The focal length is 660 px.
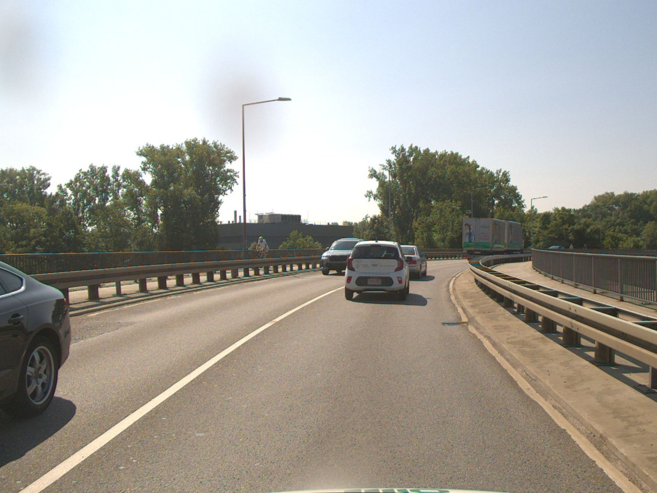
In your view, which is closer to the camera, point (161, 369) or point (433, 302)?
point (161, 369)

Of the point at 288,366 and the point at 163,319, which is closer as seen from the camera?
the point at 288,366

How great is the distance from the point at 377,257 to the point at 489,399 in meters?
10.2

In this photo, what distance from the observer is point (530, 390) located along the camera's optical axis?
6527mm

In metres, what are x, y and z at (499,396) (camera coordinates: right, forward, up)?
(1.64, 6.31, -1.38)

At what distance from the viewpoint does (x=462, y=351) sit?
8808 mm

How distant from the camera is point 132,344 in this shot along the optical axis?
30.4ft

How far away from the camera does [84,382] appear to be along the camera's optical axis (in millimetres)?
6434

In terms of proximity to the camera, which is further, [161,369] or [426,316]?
[426,316]

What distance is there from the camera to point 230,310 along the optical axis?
13710 millimetres

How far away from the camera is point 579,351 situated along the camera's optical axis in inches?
313

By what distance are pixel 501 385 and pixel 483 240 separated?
49.7 meters

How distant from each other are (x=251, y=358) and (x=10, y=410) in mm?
3025

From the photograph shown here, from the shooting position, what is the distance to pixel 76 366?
247 inches

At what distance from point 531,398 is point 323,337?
4349mm

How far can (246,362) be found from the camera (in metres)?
7.89

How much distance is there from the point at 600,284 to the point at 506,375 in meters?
10.8

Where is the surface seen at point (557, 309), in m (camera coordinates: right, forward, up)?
(2.94, 8.39, -0.77)

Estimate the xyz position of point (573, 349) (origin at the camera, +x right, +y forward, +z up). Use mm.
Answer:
(3066, 8189, -1227)

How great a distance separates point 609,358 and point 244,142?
1188 inches

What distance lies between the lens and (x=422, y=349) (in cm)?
907

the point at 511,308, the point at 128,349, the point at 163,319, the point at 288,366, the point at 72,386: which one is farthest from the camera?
the point at 511,308

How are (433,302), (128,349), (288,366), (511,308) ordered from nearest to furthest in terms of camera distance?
(288,366) < (128,349) < (511,308) < (433,302)
